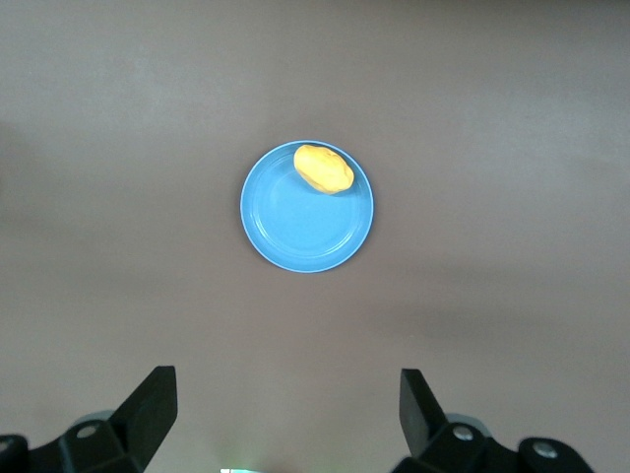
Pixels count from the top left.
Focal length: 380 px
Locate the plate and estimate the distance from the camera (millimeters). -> (x=296, y=231), 598 millimetres
